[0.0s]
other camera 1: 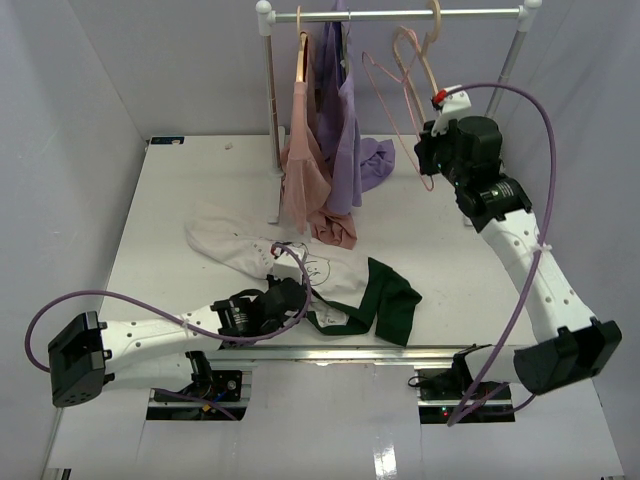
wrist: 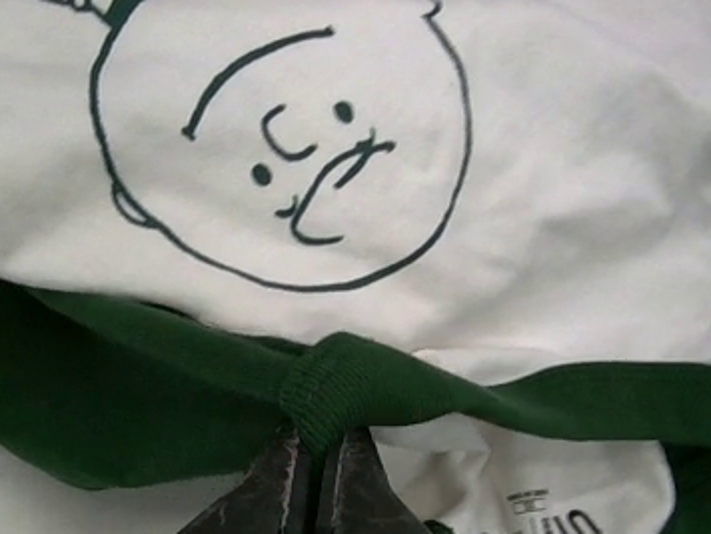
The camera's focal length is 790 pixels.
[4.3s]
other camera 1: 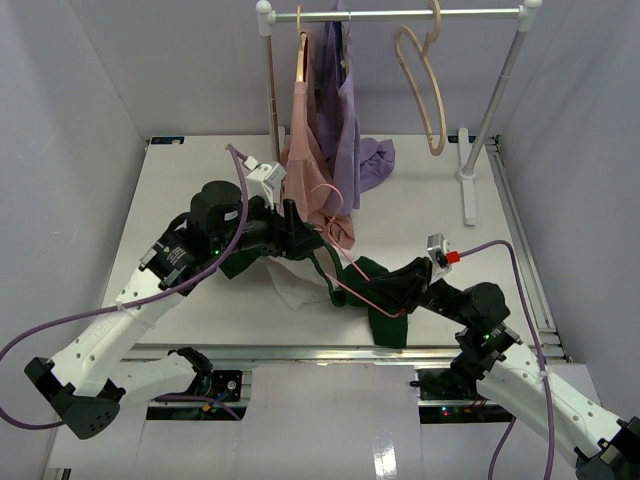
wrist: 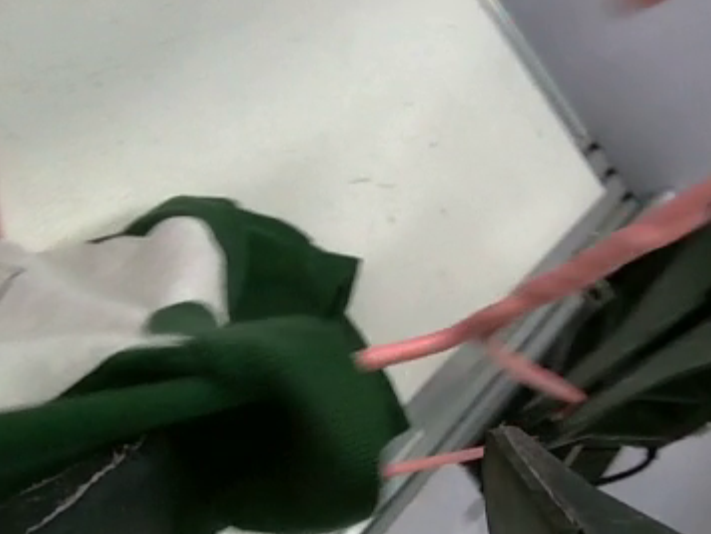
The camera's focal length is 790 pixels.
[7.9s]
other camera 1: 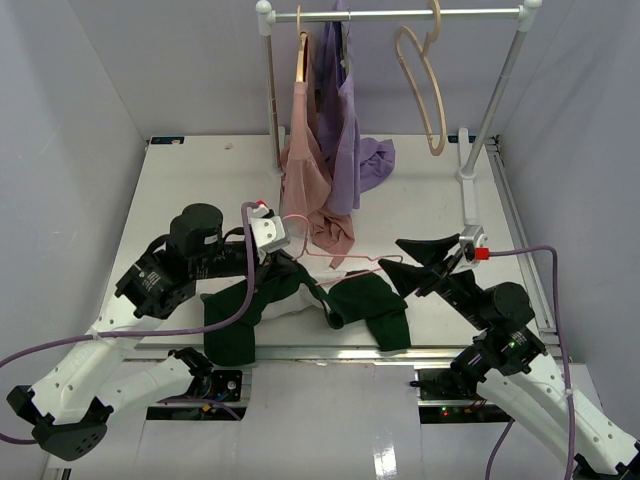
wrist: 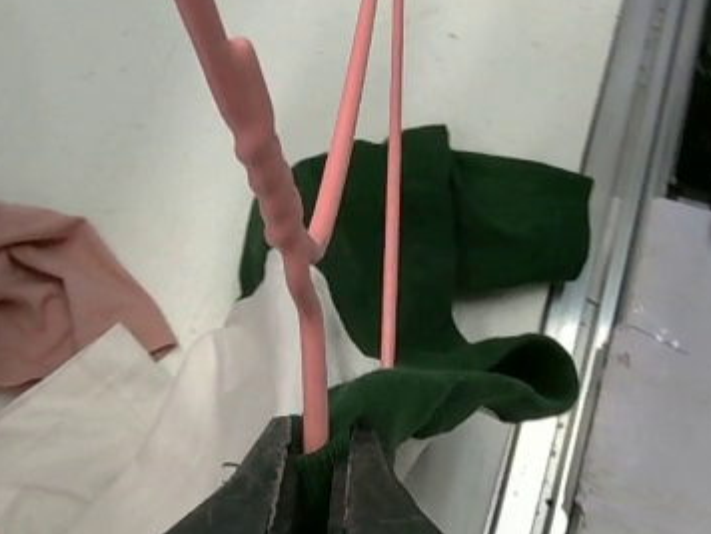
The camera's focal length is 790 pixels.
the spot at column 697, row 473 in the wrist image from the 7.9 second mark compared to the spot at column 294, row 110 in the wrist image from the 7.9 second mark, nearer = the spot at column 697, row 473 in the wrist image from the 7.9 second mark
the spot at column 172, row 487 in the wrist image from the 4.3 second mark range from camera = 6 in
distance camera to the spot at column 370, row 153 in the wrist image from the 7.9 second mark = 19 in
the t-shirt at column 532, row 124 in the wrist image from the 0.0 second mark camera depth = 8 in
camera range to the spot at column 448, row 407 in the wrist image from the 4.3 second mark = 22 in
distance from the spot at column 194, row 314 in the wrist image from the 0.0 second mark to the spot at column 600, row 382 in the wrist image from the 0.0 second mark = 5 in
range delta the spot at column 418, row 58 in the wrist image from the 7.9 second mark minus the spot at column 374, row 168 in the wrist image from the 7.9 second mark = 3 in
